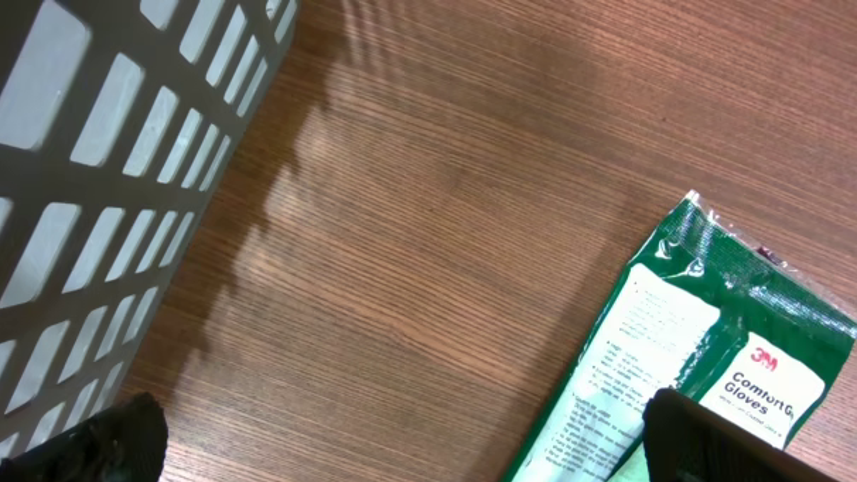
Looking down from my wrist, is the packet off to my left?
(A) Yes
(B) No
(B)
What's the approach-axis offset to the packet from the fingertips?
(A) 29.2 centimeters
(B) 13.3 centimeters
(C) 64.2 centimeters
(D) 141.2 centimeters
(B)
